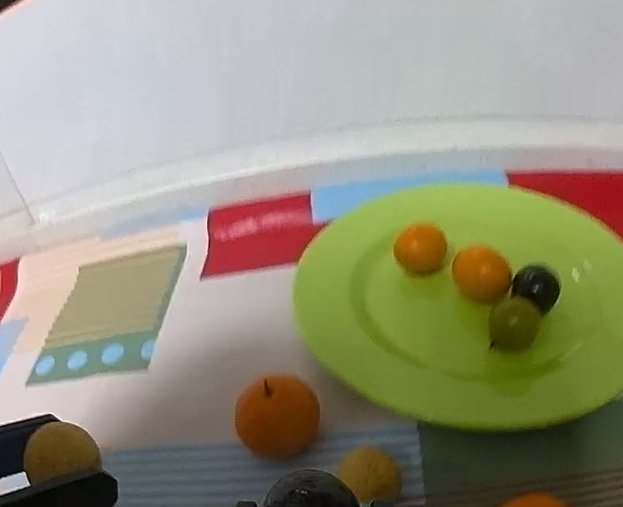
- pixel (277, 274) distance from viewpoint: 340 mm.
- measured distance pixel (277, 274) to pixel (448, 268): 116 mm.
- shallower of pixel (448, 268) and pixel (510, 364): Pixel (510, 364).
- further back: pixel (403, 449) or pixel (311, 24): Pixel (311, 24).
